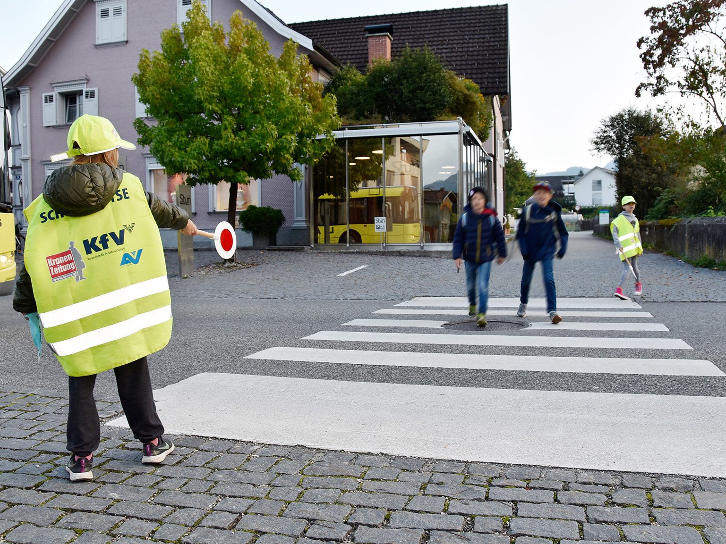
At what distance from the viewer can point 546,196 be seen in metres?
8.72

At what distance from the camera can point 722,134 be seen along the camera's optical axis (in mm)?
17795

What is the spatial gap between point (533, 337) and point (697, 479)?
4143 millimetres

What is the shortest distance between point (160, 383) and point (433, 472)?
2.93 metres

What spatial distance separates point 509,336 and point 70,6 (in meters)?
26.1

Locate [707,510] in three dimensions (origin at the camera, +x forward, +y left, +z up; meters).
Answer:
(2.93, -1.47, -1.02)

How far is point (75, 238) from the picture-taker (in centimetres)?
333

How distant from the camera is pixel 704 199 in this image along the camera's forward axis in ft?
67.4

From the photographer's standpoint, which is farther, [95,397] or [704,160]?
[704,160]

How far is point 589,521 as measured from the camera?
2.86 metres

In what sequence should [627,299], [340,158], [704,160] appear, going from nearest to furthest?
[627,299], [704,160], [340,158]

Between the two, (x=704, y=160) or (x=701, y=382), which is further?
(x=704, y=160)

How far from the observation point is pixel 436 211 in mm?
21636

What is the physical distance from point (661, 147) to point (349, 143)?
9.31 meters

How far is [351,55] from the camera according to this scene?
3070 cm

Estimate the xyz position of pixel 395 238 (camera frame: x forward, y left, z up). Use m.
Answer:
(21.70, -1.01, 1.07)

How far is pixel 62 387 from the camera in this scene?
5.62m

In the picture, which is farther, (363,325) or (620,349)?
(363,325)

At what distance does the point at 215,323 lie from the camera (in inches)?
366

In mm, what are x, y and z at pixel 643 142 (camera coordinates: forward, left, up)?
(22873, -9336, 4307)

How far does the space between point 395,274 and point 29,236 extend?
43.1ft

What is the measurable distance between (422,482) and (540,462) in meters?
0.67

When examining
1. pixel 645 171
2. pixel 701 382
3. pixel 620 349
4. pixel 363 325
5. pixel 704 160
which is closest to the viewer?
pixel 701 382
